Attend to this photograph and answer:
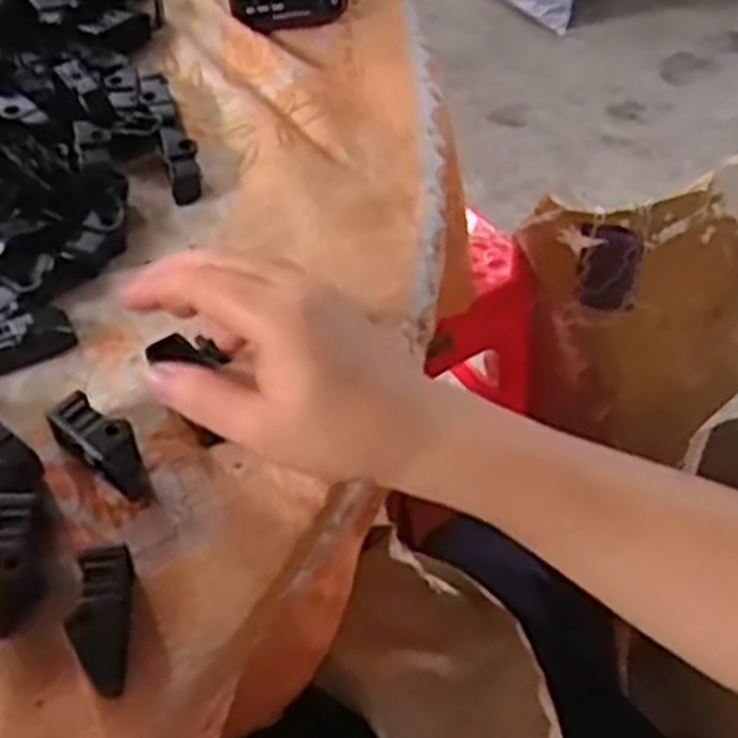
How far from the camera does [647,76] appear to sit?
1.457m

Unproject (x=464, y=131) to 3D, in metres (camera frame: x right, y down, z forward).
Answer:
(0.149, -0.371, 1.450)

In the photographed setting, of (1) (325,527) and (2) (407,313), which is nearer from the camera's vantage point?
(1) (325,527)

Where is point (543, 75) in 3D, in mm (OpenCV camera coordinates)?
(284, -479, 1505)

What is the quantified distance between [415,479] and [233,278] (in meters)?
0.102

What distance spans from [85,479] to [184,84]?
0.262m

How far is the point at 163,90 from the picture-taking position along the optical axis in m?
0.508

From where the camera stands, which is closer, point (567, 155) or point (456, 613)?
point (456, 613)

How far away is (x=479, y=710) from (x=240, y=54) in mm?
401

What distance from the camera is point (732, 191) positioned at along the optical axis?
73.2cm

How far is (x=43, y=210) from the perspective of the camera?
440 mm

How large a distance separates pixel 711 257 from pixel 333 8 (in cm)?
39.0

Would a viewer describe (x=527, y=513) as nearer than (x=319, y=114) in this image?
Yes

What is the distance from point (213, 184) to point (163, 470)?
0.558 feet

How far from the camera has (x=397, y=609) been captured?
0.565 meters

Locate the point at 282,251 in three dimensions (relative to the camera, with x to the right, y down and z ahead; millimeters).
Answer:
(-42, -58, 457)

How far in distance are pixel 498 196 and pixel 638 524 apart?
113.1cm

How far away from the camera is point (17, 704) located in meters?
0.327

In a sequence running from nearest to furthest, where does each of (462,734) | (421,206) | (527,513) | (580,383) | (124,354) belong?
(527,513)
(124,354)
(421,206)
(462,734)
(580,383)

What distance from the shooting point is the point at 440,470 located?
35.6cm

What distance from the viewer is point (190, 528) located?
371mm

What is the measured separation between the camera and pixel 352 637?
1.862 ft

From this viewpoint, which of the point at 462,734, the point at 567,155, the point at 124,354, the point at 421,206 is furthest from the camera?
the point at 567,155
